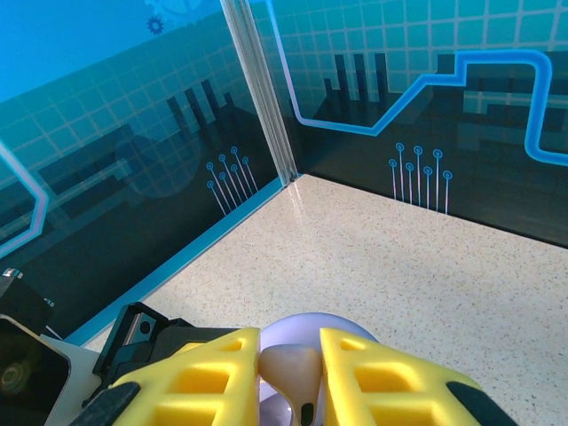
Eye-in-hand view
Which one's further back, the earbud @ (293, 366) or the table @ (426, 257)?

the table

Which one's further back, the spot at (72, 398) or the spot at (99, 18)?

the spot at (99, 18)

Which one's further back, the spot at (212, 226) or the spot at (524, 214)?

the spot at (212, 226)

Which one's further back, the spot at (493, 188) or the spot at (102, 375)?

the spot at (493, 188)

How far off is the table @ (426, 257) from the spot at (84, 160)? Round it.

63 centimeters

Please verify whether the lens is less than 50 centimeters from the spot at (84, 160). Reply YES or NO.

NO

